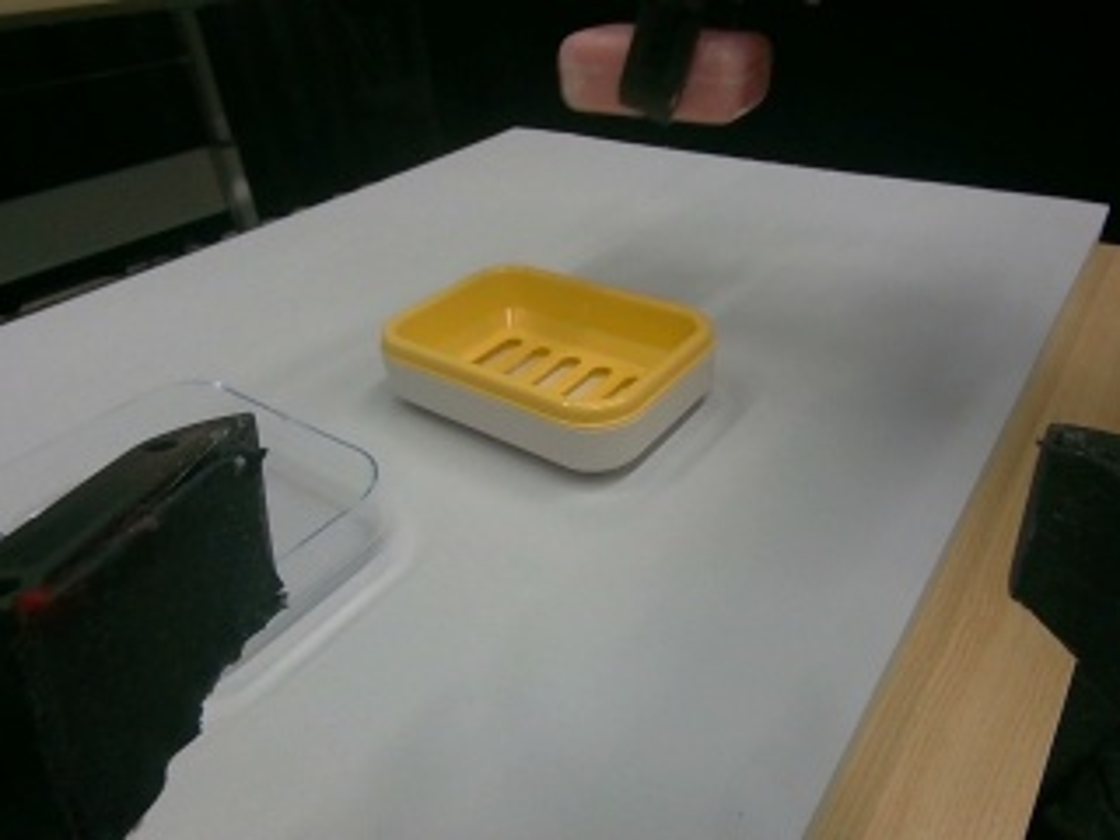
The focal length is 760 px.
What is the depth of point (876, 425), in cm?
31.5
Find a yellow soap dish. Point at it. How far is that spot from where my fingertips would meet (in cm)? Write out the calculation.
Where the fingertips would meet: pixel (635, 470), depth ≈ 11.4 cm
Yellow soap dish: pixel (551, 358), depth ≈ 35.7 cm
Forward = object depth - fingertip depth = 35.7 - 11.4 = 24.3 cm
Right of the fingertips ≈ -1.9 cm
Down from the fingertips ≈ -3.6 cm
Distance = √(forward² + right² + down²) = √(24.3² + (-1.9)² + (-3.6)²) = 24.6 cm
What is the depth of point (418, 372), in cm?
31.7
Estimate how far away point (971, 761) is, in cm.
19.7
